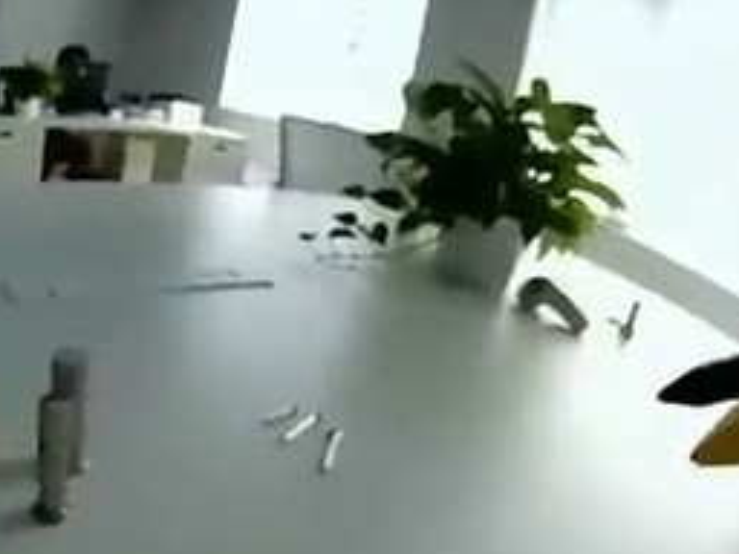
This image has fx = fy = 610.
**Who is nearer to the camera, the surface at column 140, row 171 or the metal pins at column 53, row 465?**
The metal pins at column 53, row 465

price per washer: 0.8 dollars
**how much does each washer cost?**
each washer costs 0.8 dollars.

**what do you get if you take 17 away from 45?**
you get 28

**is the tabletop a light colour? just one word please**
yes

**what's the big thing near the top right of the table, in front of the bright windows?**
it's a leafy green plant in a white pot.

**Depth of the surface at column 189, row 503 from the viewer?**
28.2 cm

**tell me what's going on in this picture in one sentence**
a pale table in a bright room holds a potted plant and some small metal-looking pieces, with a desk in the background and dark and yellow gripper tips at the right edge.

